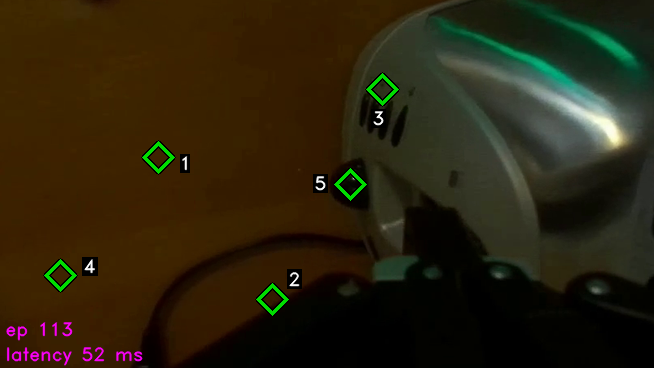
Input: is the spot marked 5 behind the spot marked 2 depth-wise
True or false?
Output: false
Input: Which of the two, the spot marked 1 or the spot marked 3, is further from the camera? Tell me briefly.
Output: The spot marked 1 is deeper.
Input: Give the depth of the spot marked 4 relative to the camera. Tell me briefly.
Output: Its depth is about 0.347 m.
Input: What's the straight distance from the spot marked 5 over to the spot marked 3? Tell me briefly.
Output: About 0.047 m, straight-line.
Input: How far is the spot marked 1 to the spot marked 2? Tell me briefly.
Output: roughly 0.114 m
